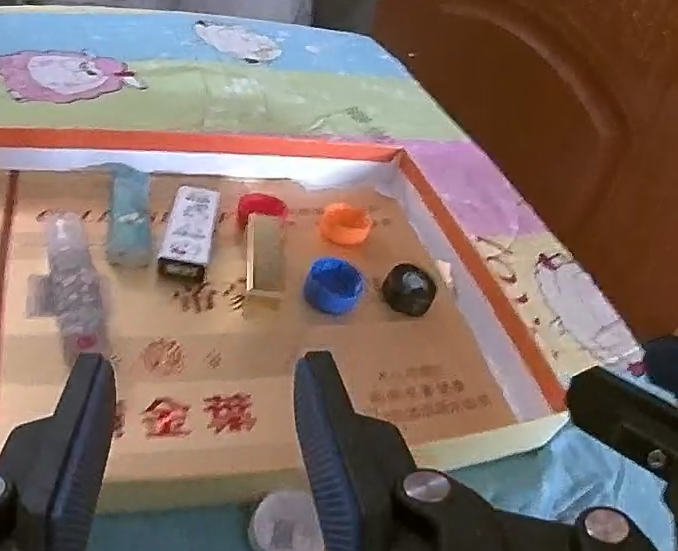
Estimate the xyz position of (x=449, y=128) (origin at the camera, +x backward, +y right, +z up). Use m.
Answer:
(-0.568, 0.108, 0.136)

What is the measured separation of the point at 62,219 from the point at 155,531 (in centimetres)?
16.0

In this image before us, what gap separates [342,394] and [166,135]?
0.289 m

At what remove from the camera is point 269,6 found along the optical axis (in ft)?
4.677

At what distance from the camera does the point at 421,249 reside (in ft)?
1.265

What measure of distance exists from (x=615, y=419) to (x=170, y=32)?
553 mm

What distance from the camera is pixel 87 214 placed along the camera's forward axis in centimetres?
32.6

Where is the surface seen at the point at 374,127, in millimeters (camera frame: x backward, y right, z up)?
(-518, 33, 125)

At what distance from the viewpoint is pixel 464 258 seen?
0.364 m

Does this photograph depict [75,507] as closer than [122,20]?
Yes

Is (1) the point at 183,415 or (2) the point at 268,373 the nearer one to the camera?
(1) the point at 183,415

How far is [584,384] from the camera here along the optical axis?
0.168 metres

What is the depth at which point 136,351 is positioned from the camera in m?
0.269

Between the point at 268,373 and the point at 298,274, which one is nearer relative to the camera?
the point at 268,373

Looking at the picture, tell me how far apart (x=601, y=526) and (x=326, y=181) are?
1.162 feet

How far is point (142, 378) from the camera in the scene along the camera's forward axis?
0.260m

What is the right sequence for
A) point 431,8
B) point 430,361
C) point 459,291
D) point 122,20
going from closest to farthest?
point 430,361 < point 459,291 < point 122,20 < point 431,8

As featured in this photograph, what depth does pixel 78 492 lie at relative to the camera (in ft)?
0.268

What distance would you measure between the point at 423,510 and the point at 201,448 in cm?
18.3

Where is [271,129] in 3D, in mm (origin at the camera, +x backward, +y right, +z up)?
(-465, -51, 113)

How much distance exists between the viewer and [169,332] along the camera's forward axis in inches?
11.11

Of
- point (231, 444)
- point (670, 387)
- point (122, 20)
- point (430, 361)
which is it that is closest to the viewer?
point (670, 387)

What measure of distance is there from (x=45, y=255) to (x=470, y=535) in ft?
0.904
